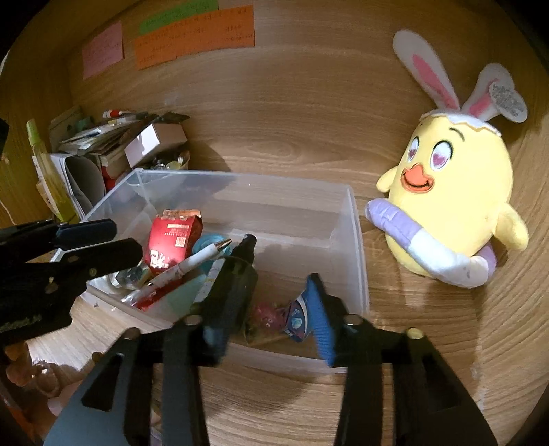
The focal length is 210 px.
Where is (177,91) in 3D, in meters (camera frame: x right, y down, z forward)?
(-0.140, -0.207, 0.249)

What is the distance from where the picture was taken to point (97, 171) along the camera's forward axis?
234 mm

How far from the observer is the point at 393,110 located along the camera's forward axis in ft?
0.670

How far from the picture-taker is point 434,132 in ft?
0.440

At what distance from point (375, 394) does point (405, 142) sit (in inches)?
11.36

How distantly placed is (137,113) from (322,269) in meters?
0.363

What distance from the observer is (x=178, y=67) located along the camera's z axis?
0.727ft

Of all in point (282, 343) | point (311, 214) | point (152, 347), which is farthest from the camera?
point (311, 214)

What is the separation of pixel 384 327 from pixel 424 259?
2.93 inches

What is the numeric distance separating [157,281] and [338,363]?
16.9 cm

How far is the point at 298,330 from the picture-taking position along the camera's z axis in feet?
0.481

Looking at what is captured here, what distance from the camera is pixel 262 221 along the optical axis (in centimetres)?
23.9

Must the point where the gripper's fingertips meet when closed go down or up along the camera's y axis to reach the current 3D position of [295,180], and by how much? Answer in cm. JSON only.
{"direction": "up", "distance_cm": 8.1}

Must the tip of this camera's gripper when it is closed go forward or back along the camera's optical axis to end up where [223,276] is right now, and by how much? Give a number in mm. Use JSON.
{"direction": "forward", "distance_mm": 21}

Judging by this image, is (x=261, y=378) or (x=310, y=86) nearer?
(x=261, y=378)

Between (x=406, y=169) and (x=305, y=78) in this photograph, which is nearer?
(x=406, y=169)

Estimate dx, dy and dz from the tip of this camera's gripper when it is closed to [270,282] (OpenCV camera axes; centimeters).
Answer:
(-0.1, 1.6, 7.3)

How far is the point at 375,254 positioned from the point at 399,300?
0.064 metres

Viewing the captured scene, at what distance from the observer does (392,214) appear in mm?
161

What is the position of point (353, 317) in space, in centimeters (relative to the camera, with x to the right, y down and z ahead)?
(3.5, 3.8, 7.8)

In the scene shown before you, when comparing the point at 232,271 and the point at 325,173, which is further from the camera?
the point at 325,173

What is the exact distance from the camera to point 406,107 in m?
0.194

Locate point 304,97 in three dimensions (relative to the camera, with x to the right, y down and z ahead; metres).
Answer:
(0.043, -0.164, 0.228)

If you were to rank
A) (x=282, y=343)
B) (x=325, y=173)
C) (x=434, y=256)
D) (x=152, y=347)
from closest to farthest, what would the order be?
1. (x=152, y=347)
2. (x=434, y=256)
3. (x=282, y=343)
4. (x=325, y=173)

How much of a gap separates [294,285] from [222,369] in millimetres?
104

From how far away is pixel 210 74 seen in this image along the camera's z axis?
22.7cm

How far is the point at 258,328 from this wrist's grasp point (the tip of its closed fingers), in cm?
4.9
